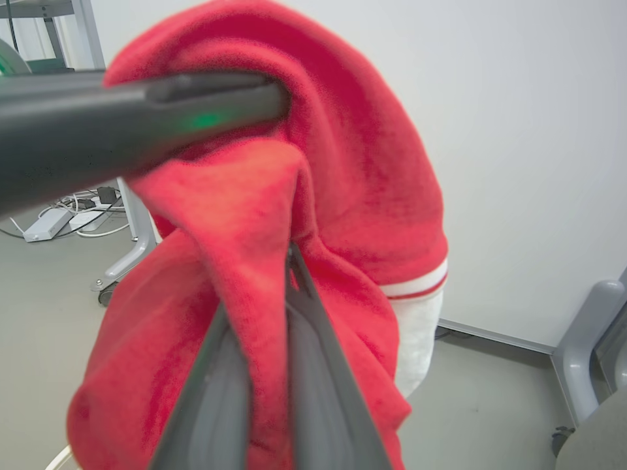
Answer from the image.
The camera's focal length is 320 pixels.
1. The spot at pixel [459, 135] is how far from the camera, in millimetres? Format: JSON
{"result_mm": 484}
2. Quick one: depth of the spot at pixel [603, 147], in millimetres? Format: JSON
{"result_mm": 440}
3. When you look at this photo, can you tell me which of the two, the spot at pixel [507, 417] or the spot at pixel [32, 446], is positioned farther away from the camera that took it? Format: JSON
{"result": "spot at pixel [507, 417]"}
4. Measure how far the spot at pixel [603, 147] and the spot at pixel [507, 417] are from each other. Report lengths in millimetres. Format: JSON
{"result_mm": 451}
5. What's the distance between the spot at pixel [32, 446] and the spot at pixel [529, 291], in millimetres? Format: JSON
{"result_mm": 865}
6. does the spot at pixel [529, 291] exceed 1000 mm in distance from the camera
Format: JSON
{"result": false}
